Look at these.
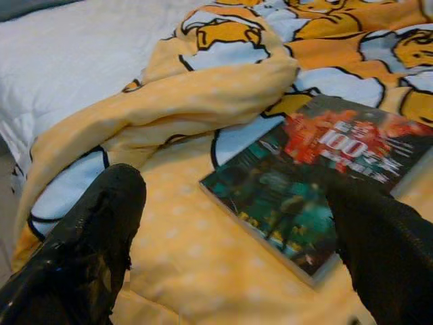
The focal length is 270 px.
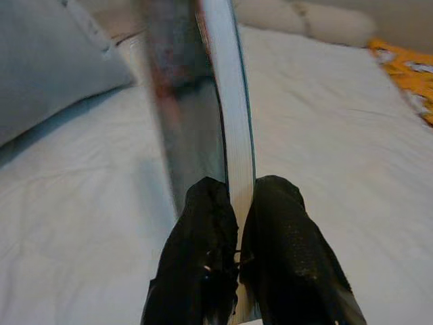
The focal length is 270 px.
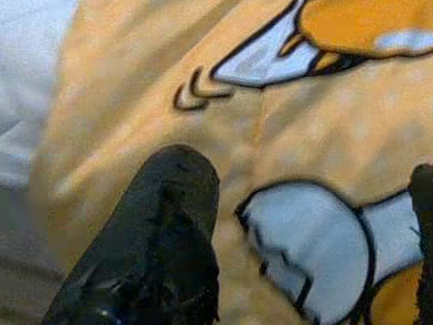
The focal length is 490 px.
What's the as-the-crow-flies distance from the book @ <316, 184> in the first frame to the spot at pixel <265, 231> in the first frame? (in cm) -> 6.7 centimeters
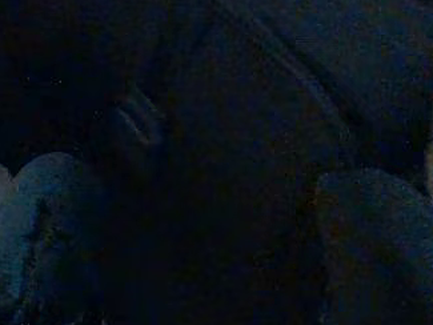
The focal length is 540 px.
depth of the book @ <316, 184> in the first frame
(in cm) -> 25.4 centimeters
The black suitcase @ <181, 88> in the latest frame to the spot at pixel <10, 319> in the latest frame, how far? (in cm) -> 37.8 centimeters
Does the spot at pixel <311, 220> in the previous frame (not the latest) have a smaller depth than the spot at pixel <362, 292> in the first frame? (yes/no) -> no
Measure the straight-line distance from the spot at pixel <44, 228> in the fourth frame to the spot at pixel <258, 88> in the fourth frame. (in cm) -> 31.5 centimeters
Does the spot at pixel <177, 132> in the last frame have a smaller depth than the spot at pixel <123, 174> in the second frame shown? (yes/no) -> no
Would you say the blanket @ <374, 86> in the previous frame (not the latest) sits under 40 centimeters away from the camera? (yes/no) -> yes
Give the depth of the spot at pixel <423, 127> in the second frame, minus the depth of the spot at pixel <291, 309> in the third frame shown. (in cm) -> 26.5 centimeters
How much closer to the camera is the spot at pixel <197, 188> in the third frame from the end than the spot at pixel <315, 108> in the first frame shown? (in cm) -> 25.2 centimeters
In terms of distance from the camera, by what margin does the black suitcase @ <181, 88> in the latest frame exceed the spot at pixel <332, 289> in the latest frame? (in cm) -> 33.3 centimeters
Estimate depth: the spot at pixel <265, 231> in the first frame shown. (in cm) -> 23.1 centimeters
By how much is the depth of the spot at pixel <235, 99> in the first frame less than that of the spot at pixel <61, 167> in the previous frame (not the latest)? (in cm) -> 5.0 centimeters
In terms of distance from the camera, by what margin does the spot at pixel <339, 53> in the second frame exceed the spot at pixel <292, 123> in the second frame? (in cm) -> 39.4 centimeters
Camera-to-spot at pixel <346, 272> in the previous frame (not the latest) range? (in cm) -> 30.0 centimeters
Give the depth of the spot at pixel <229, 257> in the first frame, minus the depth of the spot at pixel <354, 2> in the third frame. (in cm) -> -10.5 centimeters
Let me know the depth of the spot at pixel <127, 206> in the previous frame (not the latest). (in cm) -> 7.8 centimeters
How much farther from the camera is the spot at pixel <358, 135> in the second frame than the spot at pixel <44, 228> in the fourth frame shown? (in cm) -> 45.7 centimeters
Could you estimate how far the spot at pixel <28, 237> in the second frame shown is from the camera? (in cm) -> 27.2 centimeters
